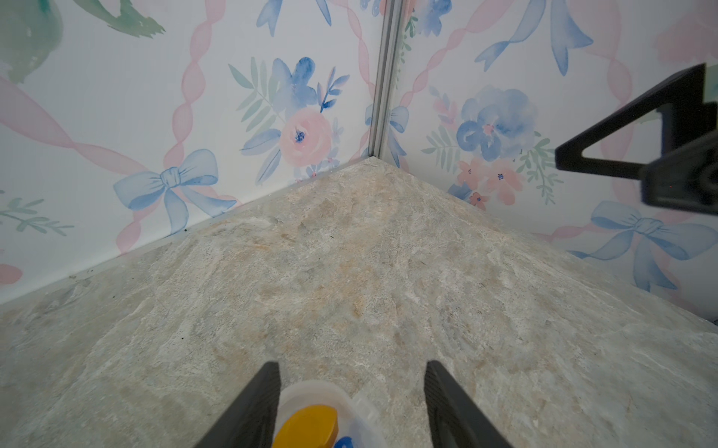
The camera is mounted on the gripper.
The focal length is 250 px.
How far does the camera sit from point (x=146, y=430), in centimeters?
Looks like 22.5cm.
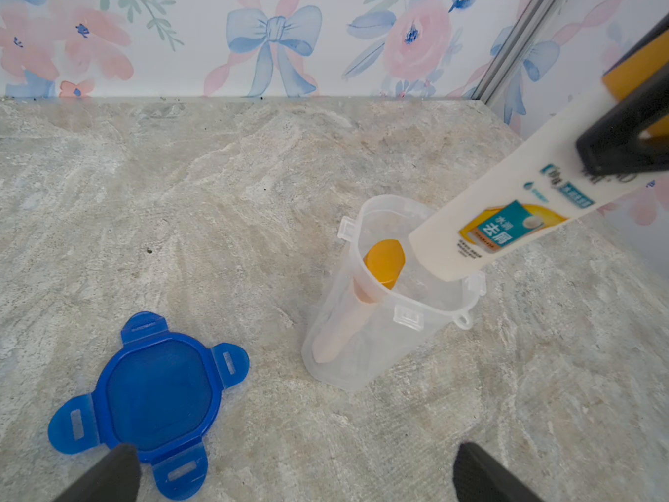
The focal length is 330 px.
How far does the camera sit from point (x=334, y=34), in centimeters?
Looks like 51.9cm.
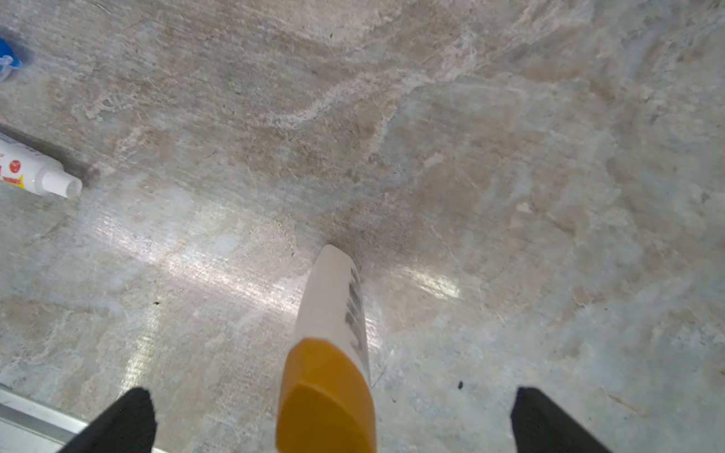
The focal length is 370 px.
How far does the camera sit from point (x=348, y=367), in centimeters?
Looks like 10.6cm.
